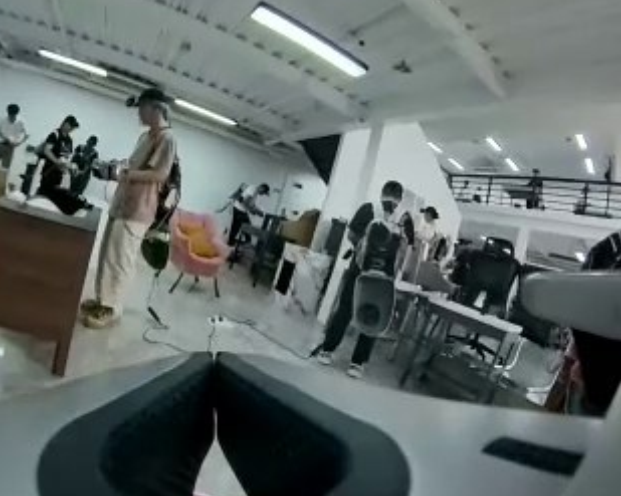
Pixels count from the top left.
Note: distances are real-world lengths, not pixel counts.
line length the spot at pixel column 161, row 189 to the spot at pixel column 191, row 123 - 3.4 m
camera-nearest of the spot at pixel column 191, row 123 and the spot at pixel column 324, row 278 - The spot at pixel column 324, row 278
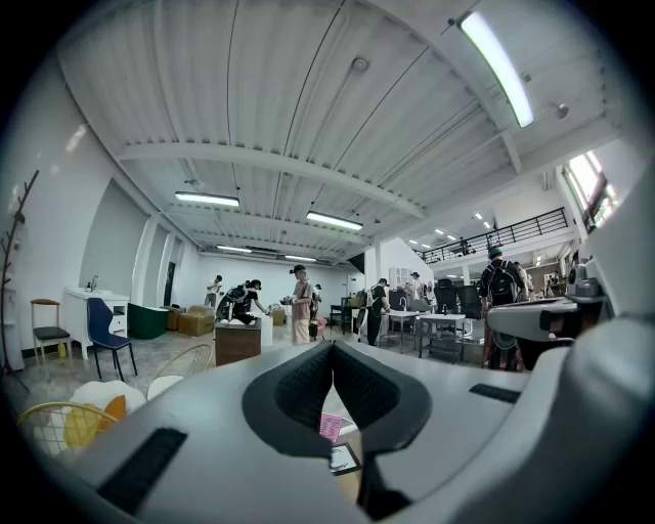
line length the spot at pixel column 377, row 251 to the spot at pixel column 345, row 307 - 1.9 m
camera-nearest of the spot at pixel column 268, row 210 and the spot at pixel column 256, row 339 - The spot at pixel column 256, row 339
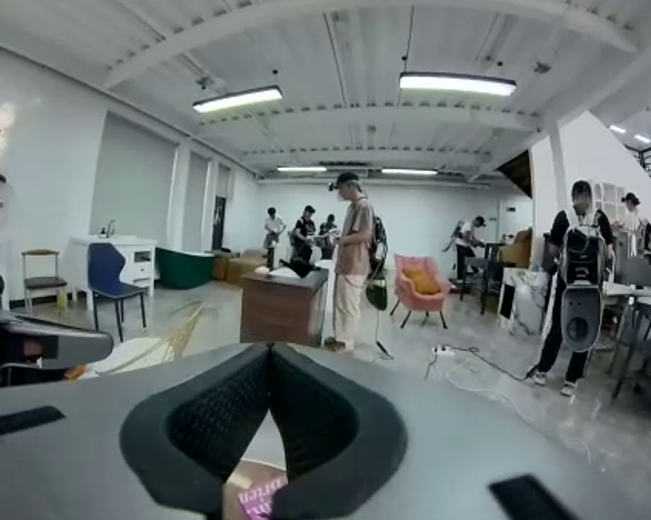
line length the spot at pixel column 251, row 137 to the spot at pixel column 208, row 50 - 2.3 m
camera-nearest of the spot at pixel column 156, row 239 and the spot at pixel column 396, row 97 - The spot at pixel column 396, row 97
